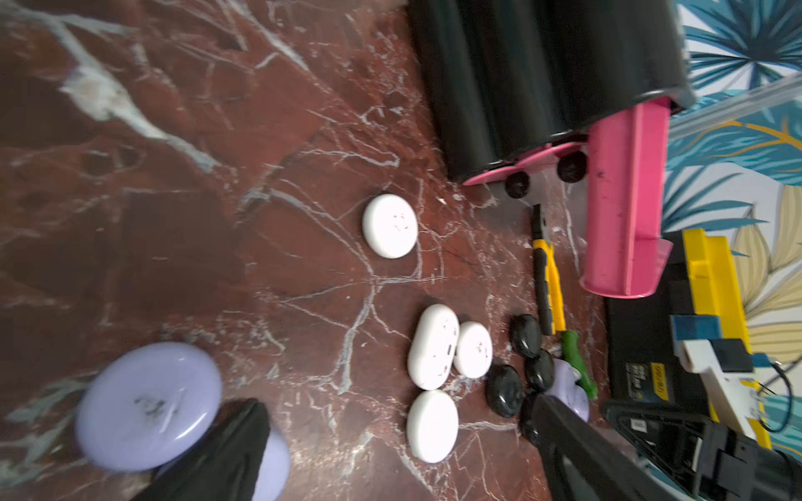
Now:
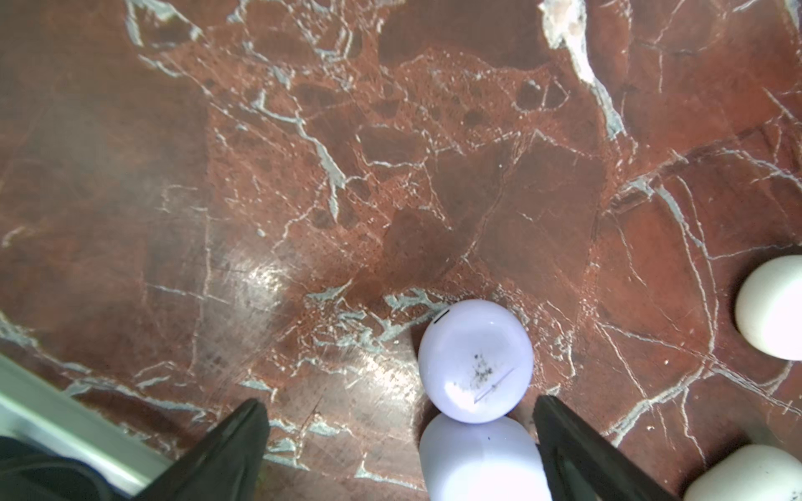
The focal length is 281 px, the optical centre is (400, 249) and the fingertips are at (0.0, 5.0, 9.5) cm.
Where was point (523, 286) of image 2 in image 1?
[191, 312]
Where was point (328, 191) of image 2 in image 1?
out of view
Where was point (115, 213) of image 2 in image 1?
out of view
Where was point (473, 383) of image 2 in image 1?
[149, 423]
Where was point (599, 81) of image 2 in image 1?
[170, 134]
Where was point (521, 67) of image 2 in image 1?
[71, 142]
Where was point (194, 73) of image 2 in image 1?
out of view
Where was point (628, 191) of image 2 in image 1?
[247, 202]
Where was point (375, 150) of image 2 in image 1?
out of view
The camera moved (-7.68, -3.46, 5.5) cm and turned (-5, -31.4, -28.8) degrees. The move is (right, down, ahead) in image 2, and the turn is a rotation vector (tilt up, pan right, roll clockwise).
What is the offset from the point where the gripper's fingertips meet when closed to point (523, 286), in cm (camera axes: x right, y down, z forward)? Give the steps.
In image 1: (191, 312)
Lens distortion: small
Corrected for the turn = (191, 312) rotated by (5, 31.4, 28.8) degrees = (372, 225)
Parallax in x = 372 - 523 = -151 px
Pixels from centre = 372 - 400 = -28 px
Depth = (focal length · move right - pixels from centre · move ahead) / parallax = (281 · (-7.68) - (-28) · 5.5) / (-151) = (-2158.08 - (-154)) / (-151) = -2004.08 / (-151) = 13.3 cm
Right of the camera = (x - centre x) · depth / focal length = (523 - 400) · 13.3 / 281 = 5.8 cm
Down from the camera = (y - centre y) · depth / focal length = (286 - 249) · 13.3 / 281 = 1.8 cm
From the fingertips = (right, down, depth) - fingertips = (5.8, 1.8, 13.3) - (0.0, 5.0, 9.5) = (5.8, -3.2, 3.8) cm
Between the fingers? no
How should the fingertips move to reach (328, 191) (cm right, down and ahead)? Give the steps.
In image 1: out of view, so can't triangulate
Estimated depth ≈ 11.7 cm
Right of the camera = (x - centre x) · depth / focal length = (328 - 400) · 11.7 / 281 = -3.0 cm
Down from the camera = (y - centre y) · depth / focal length = (191 - 249) · 11.7 / 281 = -2.4 cm
From the fingertips = (right, down, depth) - fingertips = (-3.0, -2.4, 11.7) - (0.0, 5.0, 9.5) = (-3.0, -7.4, 2.2) cm
Between the fingers? no
